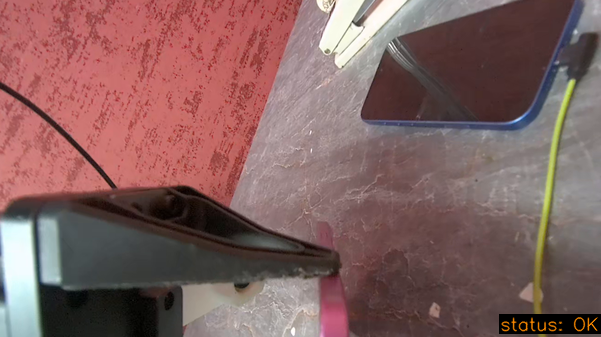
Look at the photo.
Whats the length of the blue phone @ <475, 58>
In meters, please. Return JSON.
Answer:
{"estimate_m": 0.160}
